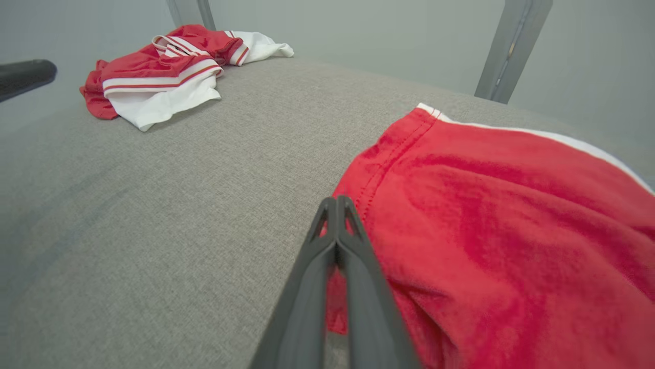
Operator: please estimate depth for the jersey at <169, 77>
No need to be exact.
Robot: Estimated at 304 millimeters.
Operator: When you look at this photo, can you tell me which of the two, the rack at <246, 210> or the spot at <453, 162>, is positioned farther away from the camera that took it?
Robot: I can't spot any rack.
Operator: Can the camera see the garment right now?
Robot: Yes.
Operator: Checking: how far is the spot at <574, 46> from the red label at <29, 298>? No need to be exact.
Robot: I don't see a red label.
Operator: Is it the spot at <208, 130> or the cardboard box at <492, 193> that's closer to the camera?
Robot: I don't see the cardboard box anywhere in the frame.
Operator: Camera-to-spot at <503, 219> range? No need to be exact.
Robot: It's about 104 millimeters away.
